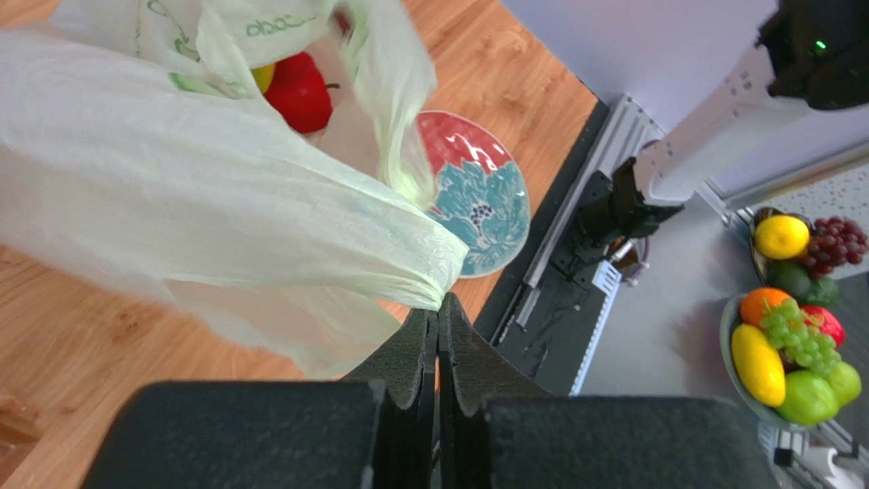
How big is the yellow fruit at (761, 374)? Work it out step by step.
True size ≈ 12.3 cm
Edges: (743, 324), (774, 406)
Apparent size = √((774 − 743)² + (406 − 324)²) = 88 px
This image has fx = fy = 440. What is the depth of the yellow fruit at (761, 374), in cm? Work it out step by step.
Depth = focal length × true size / apparent size = 440 × 12.3 / 88 = 61.5 cm
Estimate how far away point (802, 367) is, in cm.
65.5
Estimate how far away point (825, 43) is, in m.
0.327
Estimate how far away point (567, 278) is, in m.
0.601
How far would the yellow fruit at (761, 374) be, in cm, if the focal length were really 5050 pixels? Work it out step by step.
Depth = focal length × true size / apparent size = 5050 × 12.3 / 88 = 705.9 cm
